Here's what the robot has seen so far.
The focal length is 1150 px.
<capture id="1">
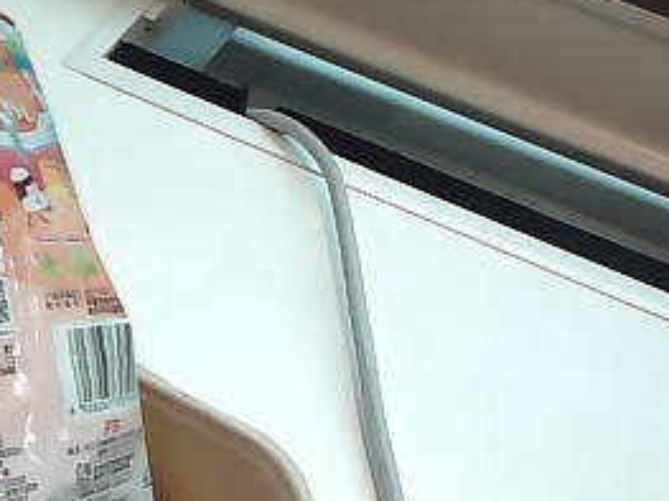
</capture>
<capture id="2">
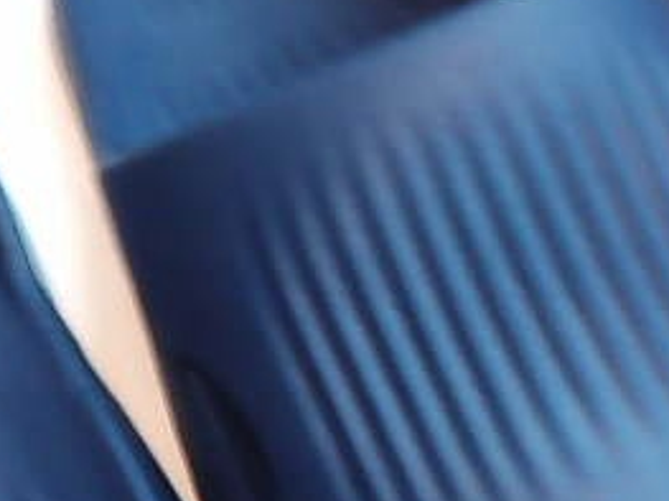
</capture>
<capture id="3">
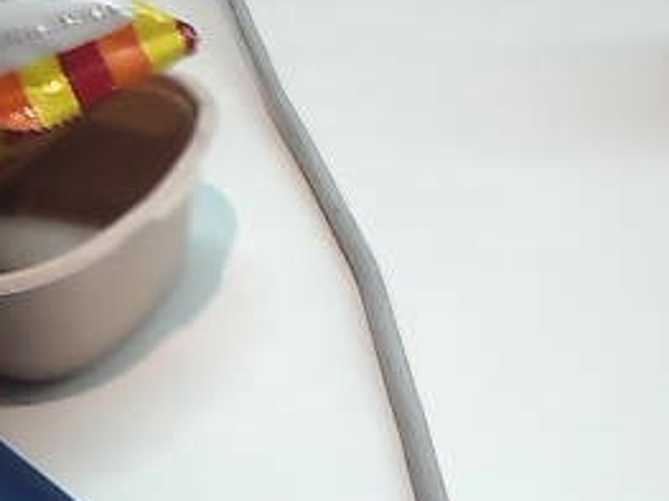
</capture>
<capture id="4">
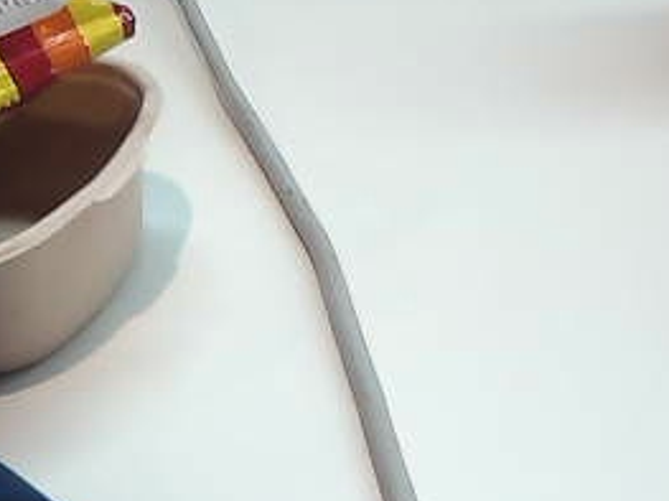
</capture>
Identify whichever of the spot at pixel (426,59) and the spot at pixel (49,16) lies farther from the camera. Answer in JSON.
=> {"answer": "spot at pixel (426,59)"}
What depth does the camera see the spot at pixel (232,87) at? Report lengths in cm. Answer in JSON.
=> {"answer_cm": 42.3}
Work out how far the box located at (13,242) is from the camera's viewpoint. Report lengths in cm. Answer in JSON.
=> {"answer_cm": 27.9}
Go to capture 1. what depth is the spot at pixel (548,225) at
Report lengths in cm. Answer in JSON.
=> {"answer_cm": 49.3}
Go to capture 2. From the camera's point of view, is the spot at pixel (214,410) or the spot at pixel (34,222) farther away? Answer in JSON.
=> {"answer": "spot at pixel (34,222)"}
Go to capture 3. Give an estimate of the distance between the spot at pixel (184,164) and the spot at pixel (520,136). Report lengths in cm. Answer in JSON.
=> {"answer_cm": 12.8}
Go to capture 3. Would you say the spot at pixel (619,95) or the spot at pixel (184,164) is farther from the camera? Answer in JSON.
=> {"answer": "spot at pixel (619,95)"}
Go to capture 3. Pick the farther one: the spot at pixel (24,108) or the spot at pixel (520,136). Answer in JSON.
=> {"answer": "spot at pixel (520,136)"}
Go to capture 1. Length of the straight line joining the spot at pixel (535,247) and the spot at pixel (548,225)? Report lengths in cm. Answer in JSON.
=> {"answer_cm": 1.7}
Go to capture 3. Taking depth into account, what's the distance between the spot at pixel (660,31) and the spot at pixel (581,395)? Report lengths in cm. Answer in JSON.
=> {"answer_cm": 18.9}
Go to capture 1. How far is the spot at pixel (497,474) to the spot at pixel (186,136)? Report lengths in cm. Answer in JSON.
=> {"answer_cm": 19.5}
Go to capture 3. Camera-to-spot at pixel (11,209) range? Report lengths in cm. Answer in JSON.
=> {"answer_cm": 37.8}
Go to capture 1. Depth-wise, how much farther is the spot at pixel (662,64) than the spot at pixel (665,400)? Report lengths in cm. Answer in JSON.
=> {"answer_cm": 8.0}
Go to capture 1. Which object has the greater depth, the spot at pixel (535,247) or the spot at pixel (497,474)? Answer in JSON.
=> {"answer": "spot at pixel (535,247)"}
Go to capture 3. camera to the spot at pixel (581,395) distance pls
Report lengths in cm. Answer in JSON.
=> {"answer_cm": 28.9}
